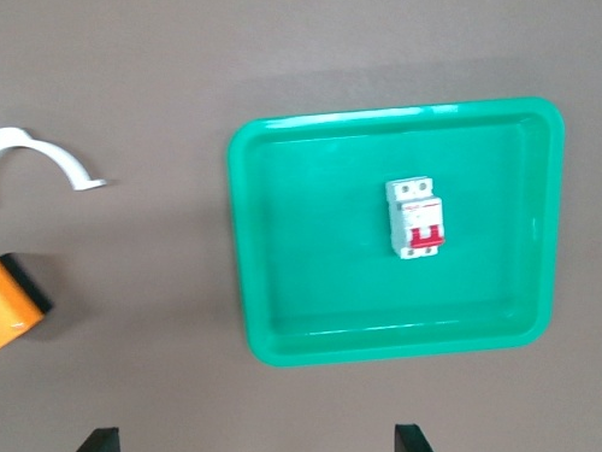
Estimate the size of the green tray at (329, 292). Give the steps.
Physical size: about 33.1 cm
Edges: (236, 246), (556, 219)
Size in the image = sqrt((556 - 236)^2 + (246 - 219)^2) = 321 px
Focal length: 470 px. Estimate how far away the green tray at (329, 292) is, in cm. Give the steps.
Depth = focal length * physical size / size in the image = 470 * 33.1 / 321 = 48.5 cm
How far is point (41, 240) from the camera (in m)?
0.500
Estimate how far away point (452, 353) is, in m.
0.544
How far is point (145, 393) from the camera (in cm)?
55.4
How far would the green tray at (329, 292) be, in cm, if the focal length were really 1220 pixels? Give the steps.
Depth = focal length * physical size / size in the image = 1220 * 33.1 / 321 = 125.8 cm
